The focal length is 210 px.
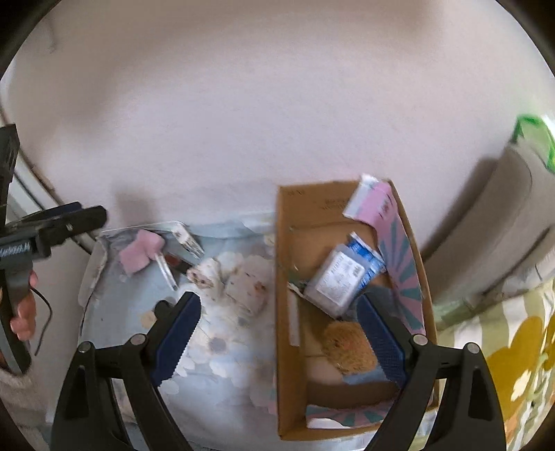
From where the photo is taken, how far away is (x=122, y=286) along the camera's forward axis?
14.07 inches

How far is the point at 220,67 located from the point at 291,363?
32.8 cm

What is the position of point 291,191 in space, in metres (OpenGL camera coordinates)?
(0.016, 0.064, -0.311)

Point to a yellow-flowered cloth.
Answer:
(513, 350)

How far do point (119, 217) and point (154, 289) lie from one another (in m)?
0.18

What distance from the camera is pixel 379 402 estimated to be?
19.7cm

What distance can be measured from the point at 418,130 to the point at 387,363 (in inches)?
11.48

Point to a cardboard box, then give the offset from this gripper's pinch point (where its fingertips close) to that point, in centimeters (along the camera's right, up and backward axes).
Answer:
(286, 278), offset (0.6, -1.4, -11.5)

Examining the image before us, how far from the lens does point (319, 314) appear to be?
282mm

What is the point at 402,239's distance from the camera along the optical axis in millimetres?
248

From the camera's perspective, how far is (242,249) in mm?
375

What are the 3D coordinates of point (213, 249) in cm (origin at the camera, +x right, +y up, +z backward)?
(-12.3, -2.8, -38.2)

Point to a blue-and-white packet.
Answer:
[371, 262]

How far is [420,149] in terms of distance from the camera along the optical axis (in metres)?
0.25

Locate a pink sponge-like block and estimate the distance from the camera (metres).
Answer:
(139, 253), 0.353 metres

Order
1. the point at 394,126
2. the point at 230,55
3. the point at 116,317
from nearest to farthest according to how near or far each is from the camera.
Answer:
the point at 230,55
the point at 394,126
the point at 116,317

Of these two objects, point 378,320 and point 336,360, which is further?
point 336,360

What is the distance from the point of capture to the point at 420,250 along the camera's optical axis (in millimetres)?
486

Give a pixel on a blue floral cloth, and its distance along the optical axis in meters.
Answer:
[222,350], 0.278 meters

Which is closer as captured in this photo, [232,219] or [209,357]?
[209,357]

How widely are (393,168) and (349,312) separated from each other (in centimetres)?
22.2

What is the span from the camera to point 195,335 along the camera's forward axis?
295 mm
